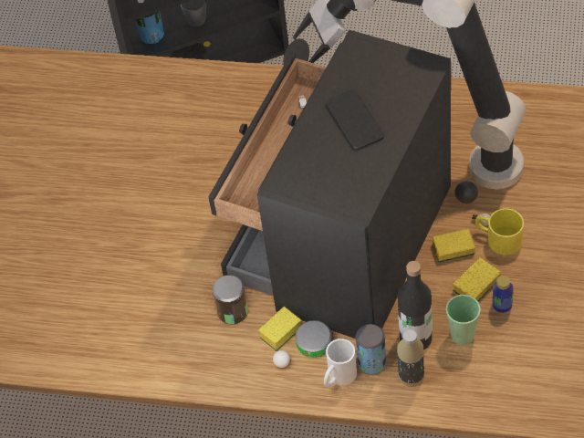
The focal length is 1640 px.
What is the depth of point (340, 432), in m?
4.59
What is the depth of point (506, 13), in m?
5.44
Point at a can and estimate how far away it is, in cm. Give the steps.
Pixel: (230, 299)
Opposite edges: (215, 302), (246, 296)
Size in pixels = sqrt((246 - 215)**2 + (302 - 296)**2) = 32 px
True size ~ 7.2 cm
Depth = focal length * true size / size in pixels = 1640 * 7.2 / 32 = 369.0 cm
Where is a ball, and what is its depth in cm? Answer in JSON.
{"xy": [281, 359], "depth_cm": 377.6}
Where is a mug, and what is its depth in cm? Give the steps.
Pixel: (504, 231)
Opposite edges: (495, 210), (510, 254)
Size in pixels = sqrt((510 - 495)**2 + (254 - 210)**2) = 46 px
True size ~ 10.9 cm
Depth = focal length * true size / size in pixels = 1640 * 10.9 / 46 = 388.6 cm
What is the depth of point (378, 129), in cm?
357.8
